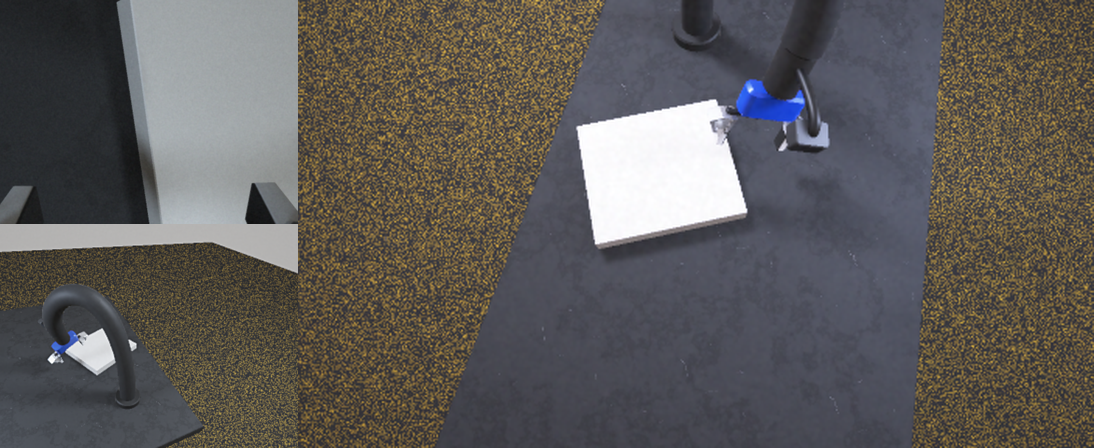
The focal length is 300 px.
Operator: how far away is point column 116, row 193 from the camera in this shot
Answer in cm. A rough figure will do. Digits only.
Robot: 20
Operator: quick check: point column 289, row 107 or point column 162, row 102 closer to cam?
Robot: point column 162, row 102
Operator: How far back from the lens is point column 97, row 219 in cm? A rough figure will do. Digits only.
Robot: 20
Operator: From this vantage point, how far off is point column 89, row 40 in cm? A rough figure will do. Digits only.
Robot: 18
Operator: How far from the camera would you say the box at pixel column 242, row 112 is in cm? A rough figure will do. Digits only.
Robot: 20
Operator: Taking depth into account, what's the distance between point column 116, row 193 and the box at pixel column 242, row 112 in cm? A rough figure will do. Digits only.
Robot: 10
